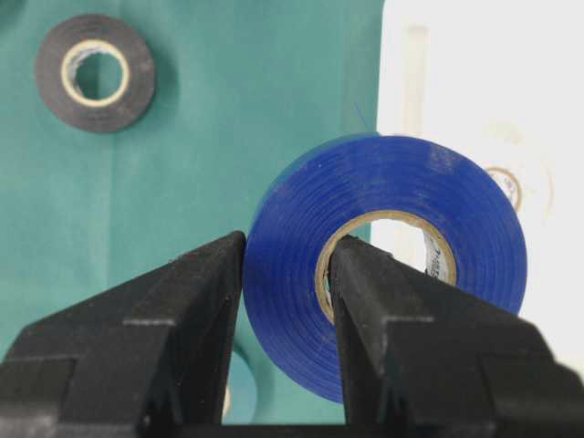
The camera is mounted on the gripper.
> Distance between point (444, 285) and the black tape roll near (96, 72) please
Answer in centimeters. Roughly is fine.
28
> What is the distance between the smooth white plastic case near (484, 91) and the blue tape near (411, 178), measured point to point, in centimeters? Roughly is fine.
27
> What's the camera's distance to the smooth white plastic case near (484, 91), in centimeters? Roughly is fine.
38
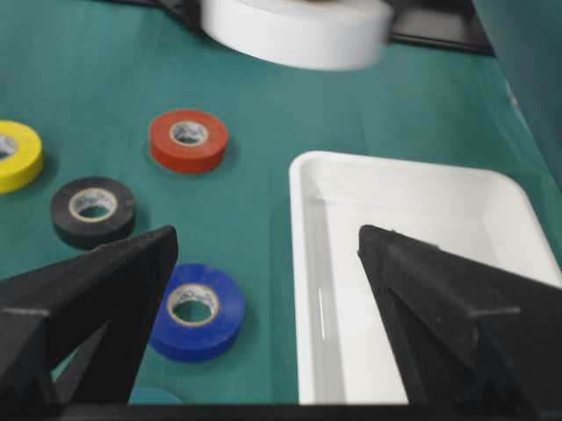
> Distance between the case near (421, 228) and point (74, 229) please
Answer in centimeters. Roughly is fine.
30
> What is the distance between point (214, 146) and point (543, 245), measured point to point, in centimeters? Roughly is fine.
30
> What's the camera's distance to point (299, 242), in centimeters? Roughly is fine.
43
